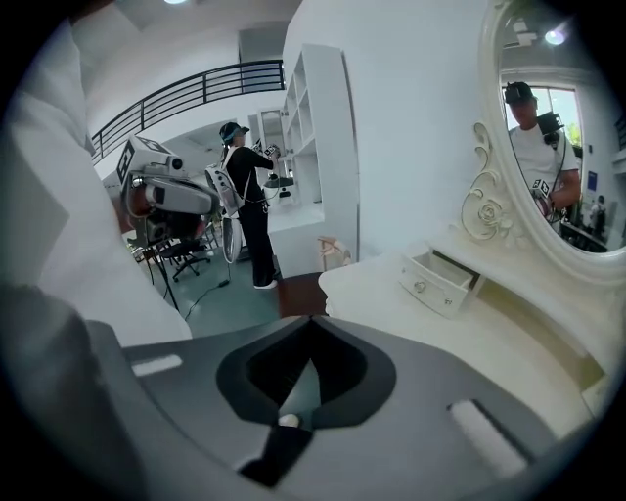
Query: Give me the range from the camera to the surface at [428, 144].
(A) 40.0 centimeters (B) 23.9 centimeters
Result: A
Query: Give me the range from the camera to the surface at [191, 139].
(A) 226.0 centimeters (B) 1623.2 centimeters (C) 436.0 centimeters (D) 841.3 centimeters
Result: A
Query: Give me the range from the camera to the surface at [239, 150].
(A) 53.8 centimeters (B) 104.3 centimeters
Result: B
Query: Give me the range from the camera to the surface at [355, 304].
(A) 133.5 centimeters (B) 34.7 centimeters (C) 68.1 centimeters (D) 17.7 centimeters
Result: B
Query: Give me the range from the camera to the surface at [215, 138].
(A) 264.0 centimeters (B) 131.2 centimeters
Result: A
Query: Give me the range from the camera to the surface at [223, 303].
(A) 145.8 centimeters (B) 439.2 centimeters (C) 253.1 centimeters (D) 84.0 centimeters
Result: A
